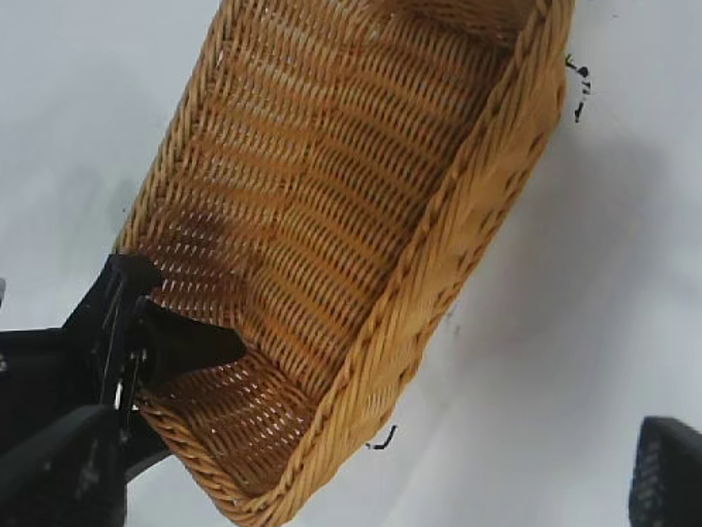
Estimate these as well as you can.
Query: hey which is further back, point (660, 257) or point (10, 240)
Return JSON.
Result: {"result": "point (10, 240)"}
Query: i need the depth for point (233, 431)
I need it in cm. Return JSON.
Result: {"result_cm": 36.2}
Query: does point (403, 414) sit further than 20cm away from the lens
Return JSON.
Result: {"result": true}
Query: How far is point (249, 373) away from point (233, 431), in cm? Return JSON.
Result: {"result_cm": 5.5}
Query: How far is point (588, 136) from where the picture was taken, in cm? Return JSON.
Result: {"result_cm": 33.6}
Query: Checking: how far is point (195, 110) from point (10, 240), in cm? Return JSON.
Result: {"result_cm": 31.5}
